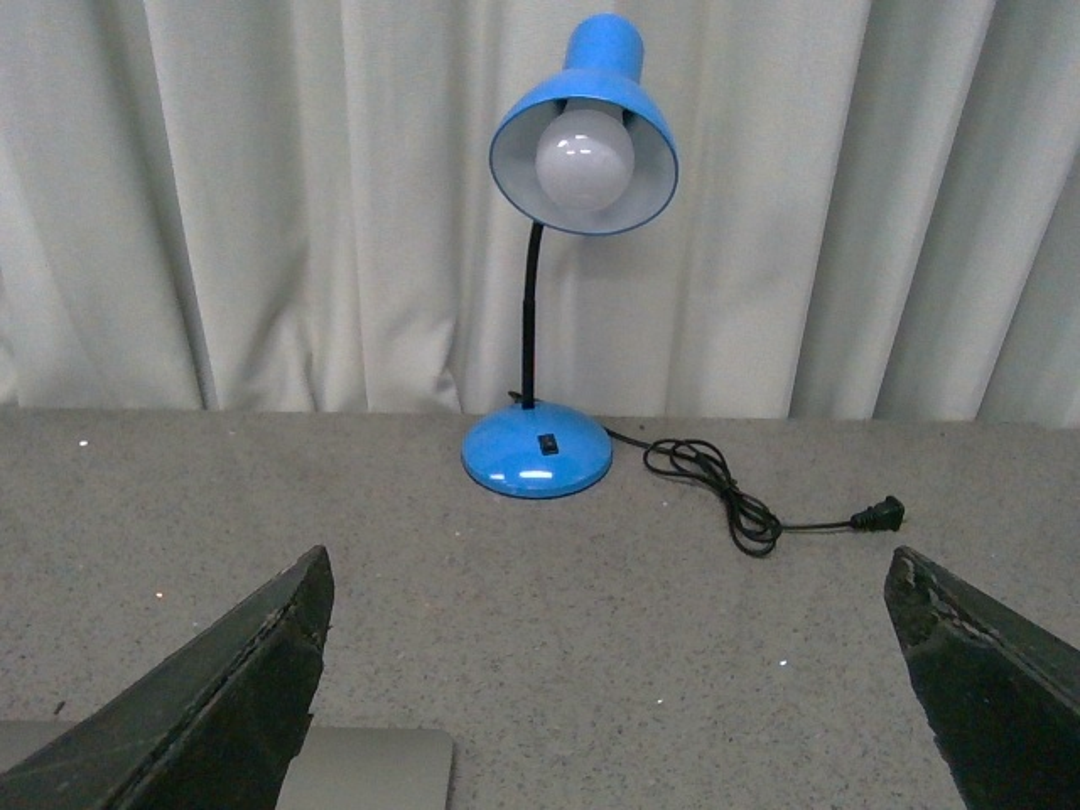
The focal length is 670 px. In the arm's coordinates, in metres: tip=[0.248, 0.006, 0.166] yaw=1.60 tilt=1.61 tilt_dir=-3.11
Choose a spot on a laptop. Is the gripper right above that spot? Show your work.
Laptop: at (382, 770)
Going straight down, the gripper lands: below the picture
Offset right in the picture: about -0.097 m
Offset up in the picture: about 0.145 m
Picture right, in the arm's axes = (cos(yaw), sin(yaw)) = (cos(1.60), sin(1.60)) = (-0.029, 1.000)
Picture up, in the arm's axes = (-sin(yaw), cos(yaw)) = (-1.000, -0.029)
Move = offset right * picture right + offset up * picture up = -0.097 * (-0.029, 1.000) + 0.145 * (-1.000, -0.029) = (-0.142, -0.101) m
New position = tip + move = (0.248, 0.006) + (-0.142, -0.101) = (0.106, -0.095) m
Length of the move = sqrt((-0.142)^2 + (-0.101)^2) = 0.174 m
Lined up (within 0.02 m)? 0.174 >= 0.02, so no
